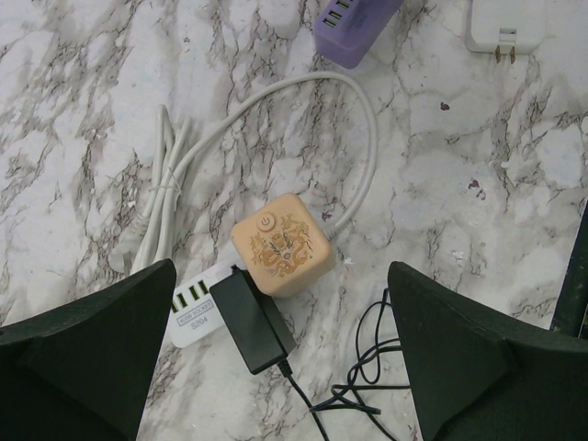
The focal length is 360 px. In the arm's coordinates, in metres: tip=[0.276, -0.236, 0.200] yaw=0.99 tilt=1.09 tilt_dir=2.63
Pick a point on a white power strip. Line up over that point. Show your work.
White power strip: at (195, 316)
Where the gripper would land: (310, 283)
Offset right in the image ≈ -0.103 m
Offset up in the image ≈ -0.026 m
Image right, in the arm's axes = (cos(yaw), sin(yaw)) = (cos(0.99), sin(0.99)) = (0.549, 0.836)
Image up, in the arm's axes = (-sin(yaw), cos(yaw)) = (-0.836, 0.549)
Move = offset right * image right + offset up * image up = -0.103 * (0.549, 0.836) + (-0.026) * (-0.836, 0.549) = (-0.035, -0.100) m
New position = tip + move = (0.276, -0.236) + (-0.035, -0.100) = (0.241, -0.336) m
Length of the move = sqrt((-0.035)^2 + (-0.100)^2) = 0.106 m
Lined up before the move (within 0.02 m)? 0.106 >= 0.02, so no
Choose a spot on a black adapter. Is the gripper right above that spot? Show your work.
Black adapter: at (262, 335)
Where the gripper would land: (310, 283)
Offset right in the image ≈ -0.034 m
Offset up in the image ≈ -0.036 m
Image right, in the arm's axes = (cos(yaw), sin(yaw)) = (cos(0.99), sin(0.99)) = (0.549, 0.836)
Image up, in the arm's axes = (-sin(yaw), cos(yaw)) = (-0.836, 0.549)
Move = offset right * image right + offset up * image up = -0.034 * (0.549, 0.836) + (-0.036) * (-0.836, 0.549) = (0.011, -0.048) m
New position = tip + move = (0.276, -0.236) + (0.011, -0.048) = (0.287, -0.284) m
Length of the move = sqrt(0.011^2 + (-0.048)^2) = 0.049 m
Lined up (within 0.02 m)? 0.049 >= 0.02, so no
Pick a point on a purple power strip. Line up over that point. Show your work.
Purple power strip: at (350, 25)
Where the gripper would land: (310, 283)
Offset right in the image ≈ 0.038 m
Offset up in the image ≈ 0.235 m
Image right, in the arm's axes = (cos(yaw), sin(yaw)) = (cos(0.99), sin(0.99)) = (0.549, 0.836)
Image up, in the arm's axes = (-sin(yaw), cos(yaw)) = (-0.836, 0.549)
Move = offset right * image right + offset up * image up = 0.038 * (0.549, 0.836) + 0.235 * (-0.836, 0.549) = (-0.176, 0.161) m
New position = tip + move = (0.276, -0.236) + (-0.176, 0.161) = (0.100, -0.075) m
Length of the move = sqrt((-0.176)^2 + 0.161^2) = 0.239 m
Lined up before the move (within 0.02 m)? 0.239 >= 0.02, so no
